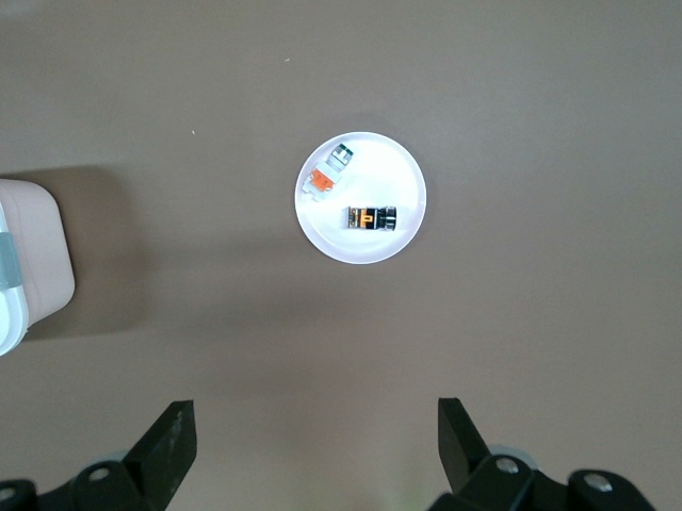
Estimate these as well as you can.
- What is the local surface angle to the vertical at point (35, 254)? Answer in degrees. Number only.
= 11
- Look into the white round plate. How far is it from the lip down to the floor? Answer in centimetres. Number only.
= 1.2
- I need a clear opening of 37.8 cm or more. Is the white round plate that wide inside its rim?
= No.
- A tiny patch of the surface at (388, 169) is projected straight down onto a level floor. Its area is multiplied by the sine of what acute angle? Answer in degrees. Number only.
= 84
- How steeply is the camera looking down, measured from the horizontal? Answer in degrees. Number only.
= 80
